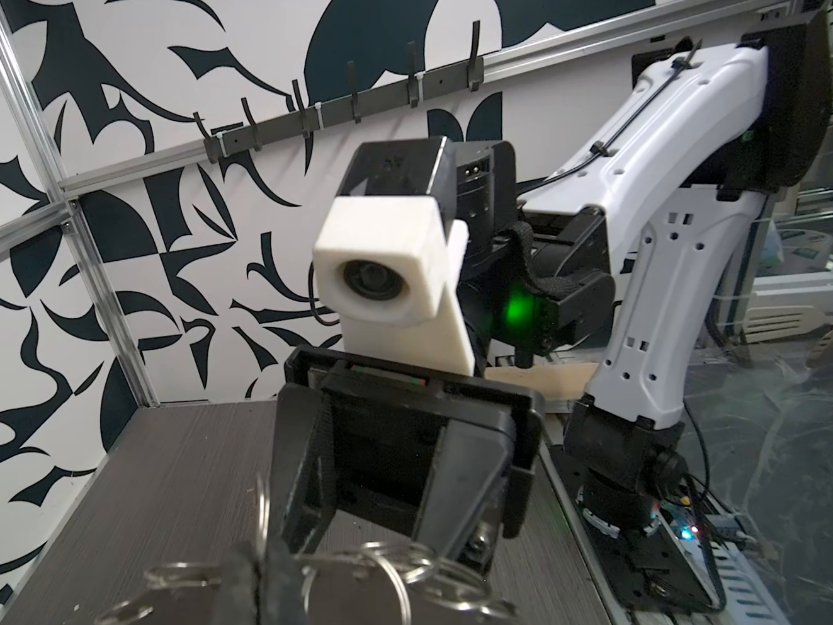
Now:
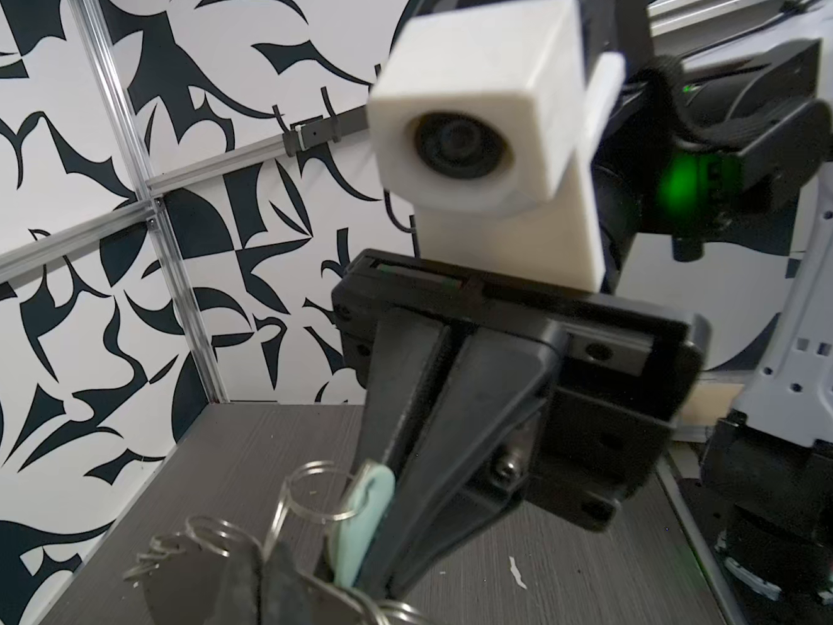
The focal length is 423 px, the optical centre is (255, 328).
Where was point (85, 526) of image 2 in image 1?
[14, 554]
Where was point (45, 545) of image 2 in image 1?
out of view
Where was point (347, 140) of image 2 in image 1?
[268, 149]
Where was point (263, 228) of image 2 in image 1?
[187, 231]
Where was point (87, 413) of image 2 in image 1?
[8, 435]
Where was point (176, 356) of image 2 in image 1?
[101, 364]
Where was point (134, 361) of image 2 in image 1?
[56, 374]
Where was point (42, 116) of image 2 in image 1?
out of view
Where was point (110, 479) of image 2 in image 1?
[38, 501]
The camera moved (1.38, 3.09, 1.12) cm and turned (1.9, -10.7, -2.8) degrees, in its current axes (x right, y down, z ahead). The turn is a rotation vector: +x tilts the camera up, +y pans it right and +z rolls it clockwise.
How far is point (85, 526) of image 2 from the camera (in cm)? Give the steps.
Match in image 1: (14, 554)
Lens distortion: small, but non-square pixels can throw off triangulation
Depth ≈ 67.3 cm
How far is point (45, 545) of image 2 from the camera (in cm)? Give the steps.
Match in image 1: out of view, so can't triangulate
Depth ≈ 61.4 cm
